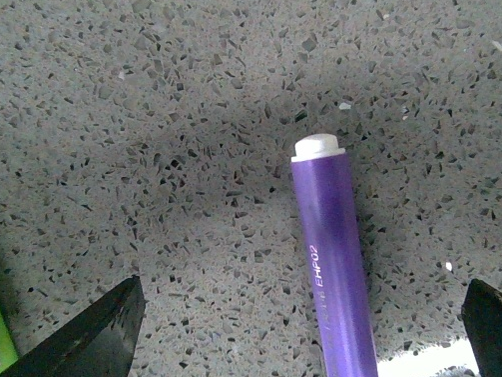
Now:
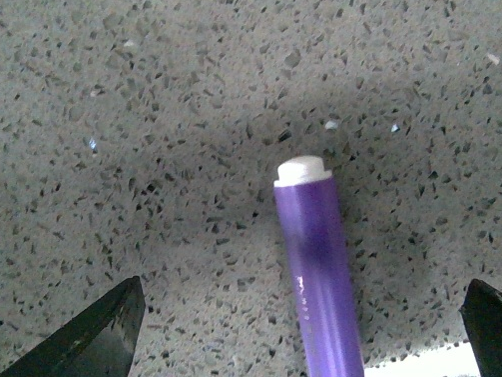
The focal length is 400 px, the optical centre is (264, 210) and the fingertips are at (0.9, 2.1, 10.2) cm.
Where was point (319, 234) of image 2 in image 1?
[334, 207]
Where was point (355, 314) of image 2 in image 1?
[365, 285]
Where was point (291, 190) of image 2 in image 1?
[308, 164]
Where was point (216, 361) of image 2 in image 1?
[232, 329]
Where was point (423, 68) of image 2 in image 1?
[432, 53]
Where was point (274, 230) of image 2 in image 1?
[289, 205]
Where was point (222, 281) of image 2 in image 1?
[239, 252]
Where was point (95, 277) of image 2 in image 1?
[120, 247]
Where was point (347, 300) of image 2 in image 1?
[358, 272]
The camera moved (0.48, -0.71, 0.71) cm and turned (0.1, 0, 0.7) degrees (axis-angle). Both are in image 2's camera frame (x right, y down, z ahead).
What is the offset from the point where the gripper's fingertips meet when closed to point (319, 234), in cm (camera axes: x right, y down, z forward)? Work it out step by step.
In image 1: (334, 207)
Lens distortion: small
Corrected for the turn = (334, 207) rotated by (-0.1, 0, -0.7) degrees = (334, 207)
Disparity in y = 207 − 234 = -27 px
Pixels from centre = 207 − 210 = -3 px
Depth = (focal length × move down − pixels from centre × move ahead) ÷ disparity = (400 × (-0.71) − (-3) × 0.71) ÷ (-27) = (-284 − (-2.13)) ÷ (-27) = -281.87 ÷ (-27) = 10.4 cm
Right of the camera = (x − centre x) × depth ÷ focal length = (319 − 264) × 10.4 ÷ 400 = 1.4 cm
Down from the camera = (y − centre y) × depth ÷ focal length = (234 − 210) × 10.4 ÷ 400 = 0.6 cm
From the fingertips = (right, down, depth) − fingertips = (1.4, 0.6, 10.4) − (0.9, 2.1, 10.2) = (0.5, -1.5, 0.2) cm
Between the fingers? maybe
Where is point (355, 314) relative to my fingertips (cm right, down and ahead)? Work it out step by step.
In image 1: (365, 285)
Lens distortion: small
Corrected for the turn = (365, 285) rotated by (-0.1, 0, -0.7) degrees = (366, 284)
Disparity in y = 284 − 314 = -30 px
Pixels from centre = 284 − 210 = 74 px
Depth = (focal length × move down − pixels from centre × move ahead) ÷ disparity = (400 × (-0.71) − 74 × 0.71) ÷ (-30) = (-284 − 52.54) ÷ (-30) = -336.54 ÷ (-30) = 11.2 cm
Right of the camera = (x − centre x) × depth ÷ focal length = (355 − 264) × 11.2 ÷ 400 = 2.5 cm
Down from the camera = (y − centre y) × depth ÷ focal length = (314 − 210) × 11.2 ÷ 400 = 2.9 cm
From the fingertips = (right, down, depth) − fingertips = (2.5, 2.9, 11.2) − (0.9, 2.1, 10.2) = (1.6, 0.8, 1.0) cm
Between the fingers? maybe
